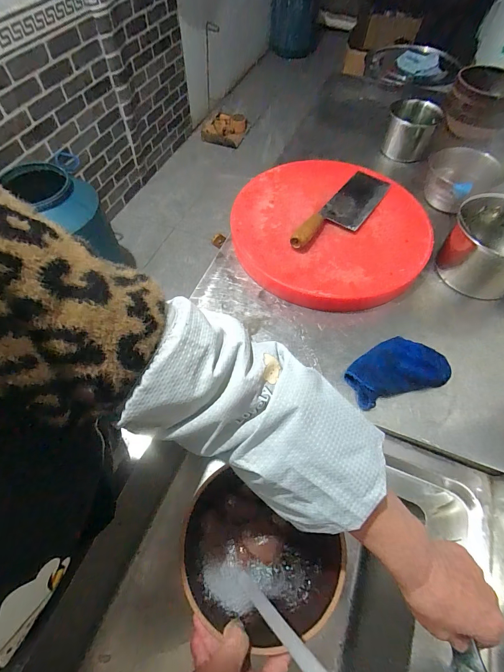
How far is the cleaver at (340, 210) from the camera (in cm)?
66.5
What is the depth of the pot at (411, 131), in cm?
84.6
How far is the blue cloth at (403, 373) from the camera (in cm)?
53.0
